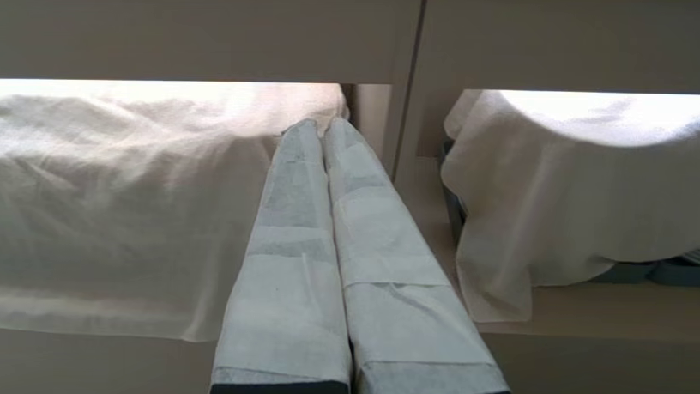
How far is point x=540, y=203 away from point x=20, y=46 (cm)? 60.8 cm
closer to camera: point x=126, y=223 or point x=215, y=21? Point x=215, y=21
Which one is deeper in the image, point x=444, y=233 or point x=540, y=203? Point x=444, y=233
